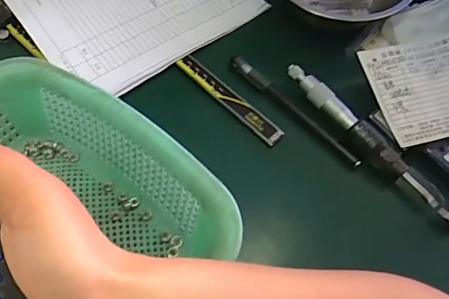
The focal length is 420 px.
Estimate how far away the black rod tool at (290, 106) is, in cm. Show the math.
Opposite edges: (232, 59), (361, 164)
True size across the view ≈ 14.1 cm
Apparent size = sqrt((361 - 232)^2 + (164 - 59)^2) = 166 px
Depth = focal length * true size / apparent size = 420 * 14.1 / 166 = 35.7 cm
